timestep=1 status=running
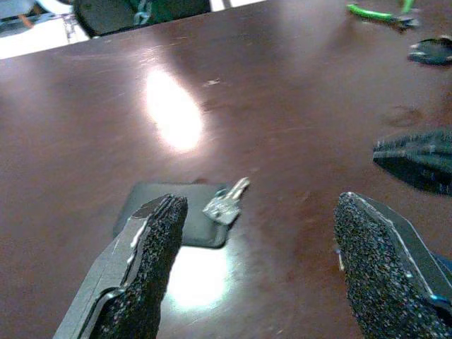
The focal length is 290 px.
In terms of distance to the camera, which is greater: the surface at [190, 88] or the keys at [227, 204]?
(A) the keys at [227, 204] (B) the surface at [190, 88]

B

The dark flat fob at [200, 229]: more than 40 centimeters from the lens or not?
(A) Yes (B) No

B

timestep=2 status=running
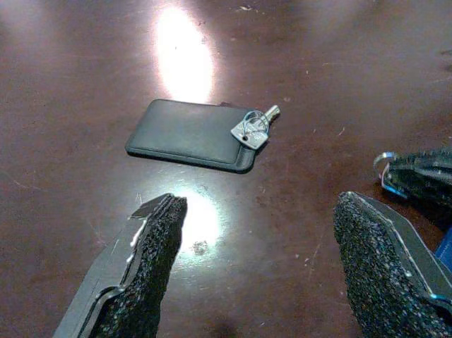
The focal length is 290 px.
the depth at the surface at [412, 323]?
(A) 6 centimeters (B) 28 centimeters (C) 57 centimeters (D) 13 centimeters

A

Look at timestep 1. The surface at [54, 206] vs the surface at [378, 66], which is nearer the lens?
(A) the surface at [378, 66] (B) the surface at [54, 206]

B

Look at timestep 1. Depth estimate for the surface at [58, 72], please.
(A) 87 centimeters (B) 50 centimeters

B

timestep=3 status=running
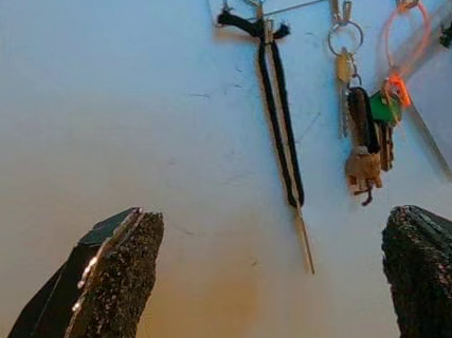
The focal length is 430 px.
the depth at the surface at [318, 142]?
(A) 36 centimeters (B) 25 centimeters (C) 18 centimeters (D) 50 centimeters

B

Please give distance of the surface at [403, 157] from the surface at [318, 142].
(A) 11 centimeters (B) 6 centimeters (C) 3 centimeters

B

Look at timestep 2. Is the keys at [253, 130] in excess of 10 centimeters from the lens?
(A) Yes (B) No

A

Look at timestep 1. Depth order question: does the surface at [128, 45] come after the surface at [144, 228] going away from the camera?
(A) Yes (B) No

A

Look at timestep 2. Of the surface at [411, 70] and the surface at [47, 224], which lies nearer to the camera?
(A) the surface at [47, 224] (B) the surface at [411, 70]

A

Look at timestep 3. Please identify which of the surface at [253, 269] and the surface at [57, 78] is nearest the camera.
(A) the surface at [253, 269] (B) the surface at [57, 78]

B

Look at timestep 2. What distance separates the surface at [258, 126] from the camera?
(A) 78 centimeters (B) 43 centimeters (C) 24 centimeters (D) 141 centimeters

C

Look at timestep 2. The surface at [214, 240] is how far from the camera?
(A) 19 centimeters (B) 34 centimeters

A

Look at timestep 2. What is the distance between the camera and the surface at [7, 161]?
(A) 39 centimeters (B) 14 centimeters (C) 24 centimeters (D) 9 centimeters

C

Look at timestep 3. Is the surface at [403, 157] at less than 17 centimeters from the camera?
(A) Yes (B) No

B

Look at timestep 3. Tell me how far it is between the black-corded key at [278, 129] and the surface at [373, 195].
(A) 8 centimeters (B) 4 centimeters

A

